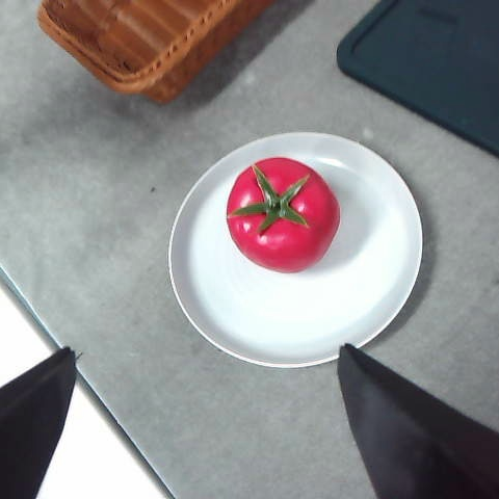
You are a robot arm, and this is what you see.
Before I do anything, I need to know how wide the white plate is.
(1) 32.2 cm
(2) 18.4 cm
(3) 56.5 cm
(4) 10.5 cm
Answer: 2
How much is the width of the tomato?
(1) 14.4 cm
(2) 7.6 cm
(3) 4.0 cm
Answer: 2
Where along the depth axis is the white plate, counting from the camera?
(1) 167.4 cm
(2) 98.8 cm
(3) 58.3 cm
(4) 34.4 cm
Answer: 4
